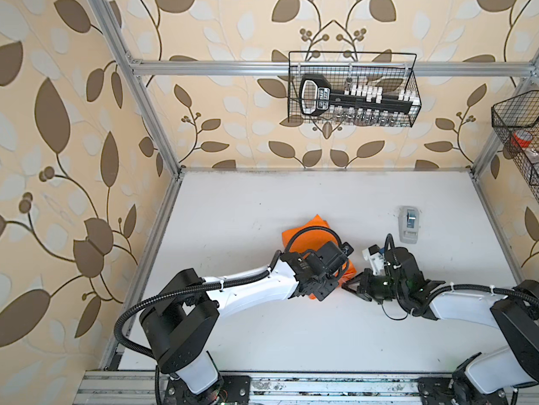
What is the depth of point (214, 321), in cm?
44.0
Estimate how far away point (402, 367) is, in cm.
79.8
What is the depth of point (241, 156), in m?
1.212
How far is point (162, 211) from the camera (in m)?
1.168
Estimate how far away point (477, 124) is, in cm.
109.7
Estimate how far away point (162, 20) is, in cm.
84.9
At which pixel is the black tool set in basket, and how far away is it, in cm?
(316, 97), 86.1 cm
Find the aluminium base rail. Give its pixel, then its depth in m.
(113, 404), 0.742 m
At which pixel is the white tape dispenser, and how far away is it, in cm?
(408, 216), 102.3 cm
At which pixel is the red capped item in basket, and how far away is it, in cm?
(522, 136), 88.6 cm
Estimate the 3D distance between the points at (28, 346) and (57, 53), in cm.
61.8
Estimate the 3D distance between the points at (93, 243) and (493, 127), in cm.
113.5
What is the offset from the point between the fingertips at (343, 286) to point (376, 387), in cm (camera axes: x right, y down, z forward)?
6.7, 21.3, -11.5
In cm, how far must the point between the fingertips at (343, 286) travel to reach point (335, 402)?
27.4
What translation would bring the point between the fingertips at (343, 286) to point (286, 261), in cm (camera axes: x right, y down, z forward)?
-14.1, -12.0, -26.7
